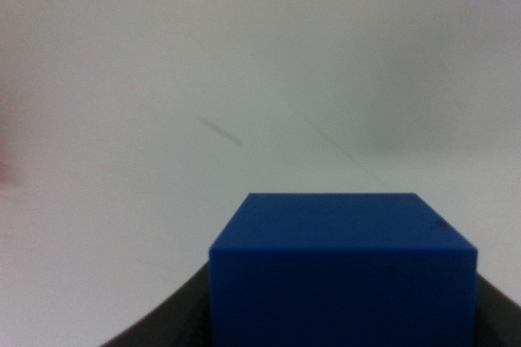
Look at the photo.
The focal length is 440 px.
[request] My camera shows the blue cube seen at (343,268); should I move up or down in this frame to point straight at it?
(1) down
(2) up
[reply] 2
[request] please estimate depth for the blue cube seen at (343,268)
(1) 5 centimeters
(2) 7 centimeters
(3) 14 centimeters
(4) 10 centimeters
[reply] 4
